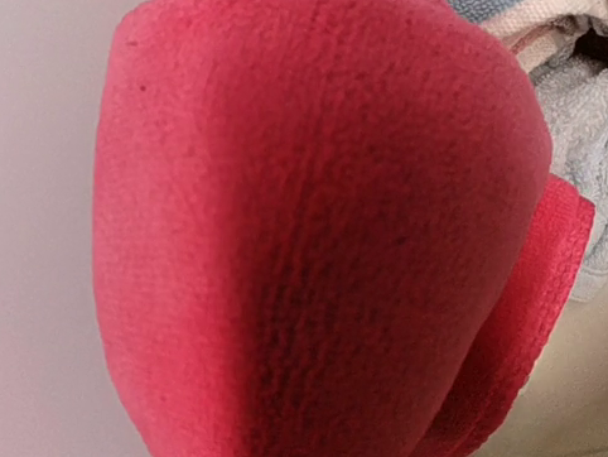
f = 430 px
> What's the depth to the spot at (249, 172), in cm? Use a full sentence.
The spot at (249, 172) sits 5 centimeters from the camera.
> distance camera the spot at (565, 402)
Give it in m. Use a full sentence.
In camera coordinates, the spot at (565, 402) has a depth of 0.17 meters.
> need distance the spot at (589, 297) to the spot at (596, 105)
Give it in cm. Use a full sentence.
As the crow flies, the spot at (589, 297) to the spot at (596, 105) is 8 centimeters.
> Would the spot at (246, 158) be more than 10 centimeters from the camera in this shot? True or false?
false
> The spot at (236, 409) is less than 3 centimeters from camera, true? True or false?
false
